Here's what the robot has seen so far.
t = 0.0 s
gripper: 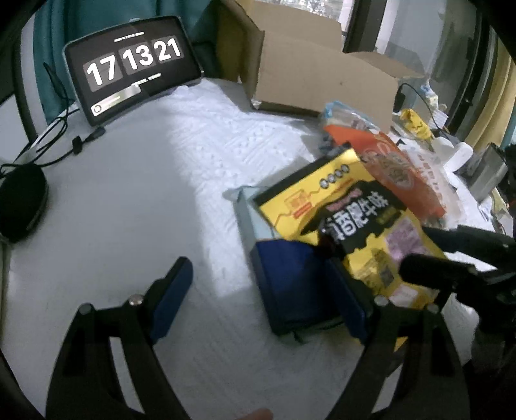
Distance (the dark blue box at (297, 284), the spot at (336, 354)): 6.2 cm
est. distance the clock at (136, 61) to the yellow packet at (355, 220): 38.9 cm
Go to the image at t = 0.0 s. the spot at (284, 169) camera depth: 20.5 cm
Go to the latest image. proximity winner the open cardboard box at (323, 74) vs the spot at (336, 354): the spot at (336, 354)
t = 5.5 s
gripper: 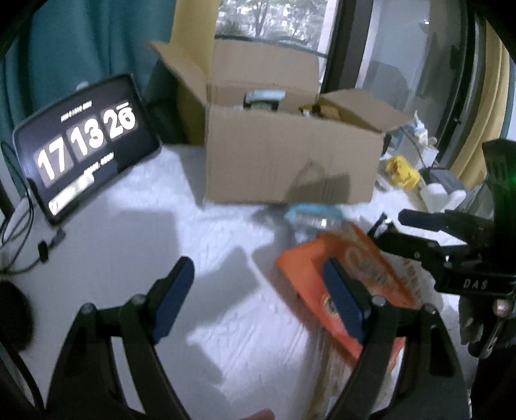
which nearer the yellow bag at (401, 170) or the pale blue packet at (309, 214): the pale blue packet
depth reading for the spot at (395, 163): 34.2 cm
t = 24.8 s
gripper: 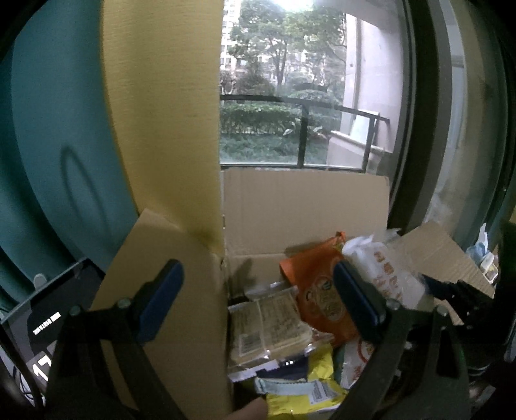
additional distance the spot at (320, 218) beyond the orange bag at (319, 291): 4.0 cm
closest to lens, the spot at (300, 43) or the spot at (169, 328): the spot at (169, 328)
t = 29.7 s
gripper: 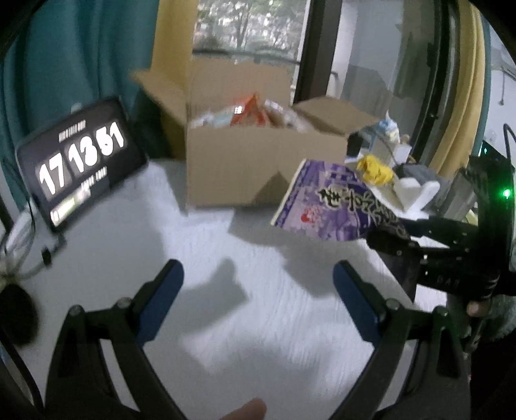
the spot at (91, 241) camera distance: 21.7 cm
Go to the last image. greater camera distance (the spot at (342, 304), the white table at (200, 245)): the white table at (200, 245)
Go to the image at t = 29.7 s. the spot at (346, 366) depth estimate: 15.0 cm
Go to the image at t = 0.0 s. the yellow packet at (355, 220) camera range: 12.2 cm
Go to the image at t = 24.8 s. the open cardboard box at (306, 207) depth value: 25.9 cm
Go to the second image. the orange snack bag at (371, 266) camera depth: 17.3 cm
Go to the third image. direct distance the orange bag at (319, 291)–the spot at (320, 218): 9.7 cm
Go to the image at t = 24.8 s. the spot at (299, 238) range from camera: 26.4 cm
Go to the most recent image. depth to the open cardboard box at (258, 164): 27.0 cm
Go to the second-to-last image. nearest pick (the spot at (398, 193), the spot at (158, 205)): the spot at (158, 205)
